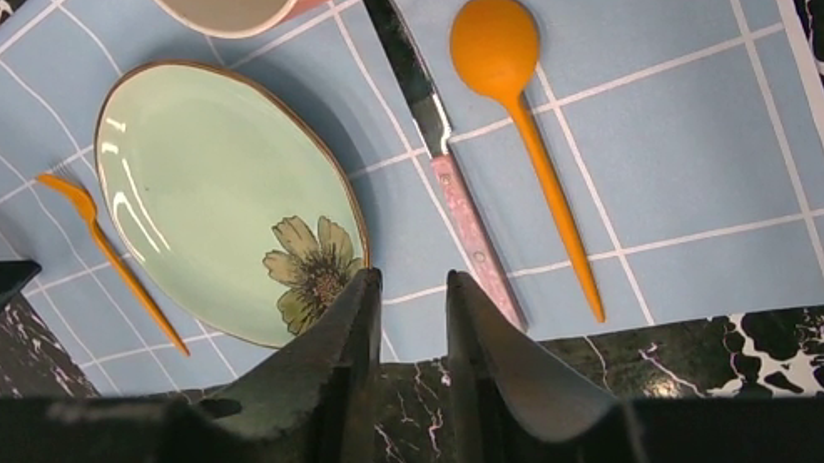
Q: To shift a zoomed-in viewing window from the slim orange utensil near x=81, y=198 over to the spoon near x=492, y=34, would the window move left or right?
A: right
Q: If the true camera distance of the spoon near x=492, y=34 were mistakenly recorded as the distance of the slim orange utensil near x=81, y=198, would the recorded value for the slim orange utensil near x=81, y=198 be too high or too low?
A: too low
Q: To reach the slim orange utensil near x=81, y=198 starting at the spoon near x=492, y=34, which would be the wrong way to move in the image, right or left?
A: right
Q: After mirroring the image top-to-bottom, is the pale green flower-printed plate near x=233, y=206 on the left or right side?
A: left
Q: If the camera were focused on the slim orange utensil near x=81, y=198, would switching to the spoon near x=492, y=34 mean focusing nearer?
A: yes
